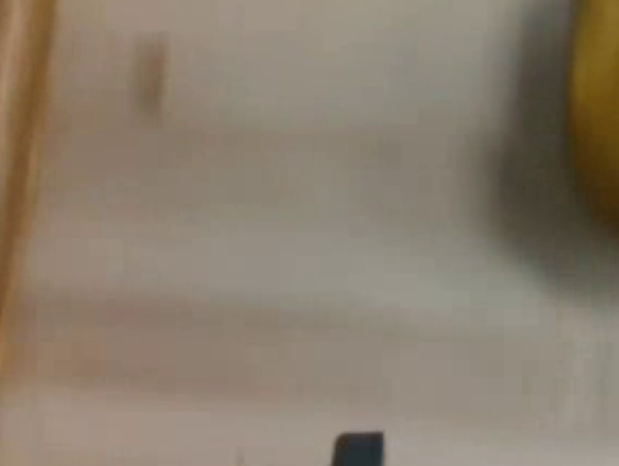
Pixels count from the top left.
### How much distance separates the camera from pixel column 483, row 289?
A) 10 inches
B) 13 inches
B)

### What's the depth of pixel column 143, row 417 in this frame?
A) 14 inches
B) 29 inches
A)

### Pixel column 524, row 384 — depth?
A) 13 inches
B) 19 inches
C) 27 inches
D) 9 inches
A)

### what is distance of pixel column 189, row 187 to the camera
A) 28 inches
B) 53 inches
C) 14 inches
C)

